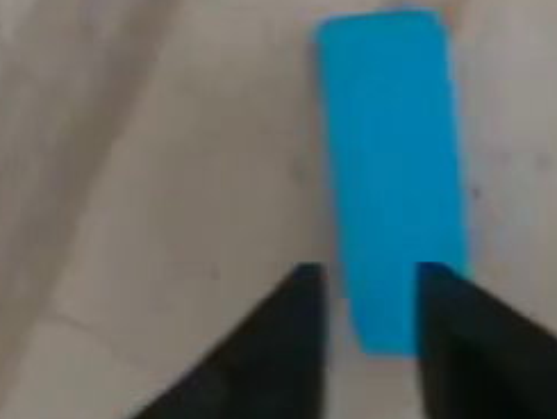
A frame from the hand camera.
Query: Which is the far one, point x=94, y=306 or point x=362, y=133?
Result: point x=94, y=306
Query: What's the distance from my viewpoint to point x=551, y=240, in centimetres? Roughly is fine. Digits only.
Result: 14
Query: please estimate depth for point x=258, y=23
Give it in centimetres. Roughly is fine. Digits only.
Result: 13
